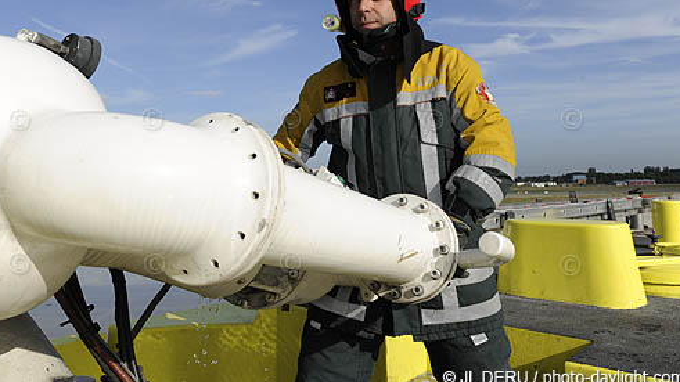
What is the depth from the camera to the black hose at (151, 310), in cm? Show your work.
Opposite edges: (168, 284), (131, 336)
Physical size across the line of sight ≈ 16.0 cm
Apparent size = √((168 − 131)² + (336 − 284)²) = 64 px
Focal length ≈ 630 px
Depth = focal length × physical size ÷ apparent size = 630 × 16.0 ÷ 64 = 157.5 cm
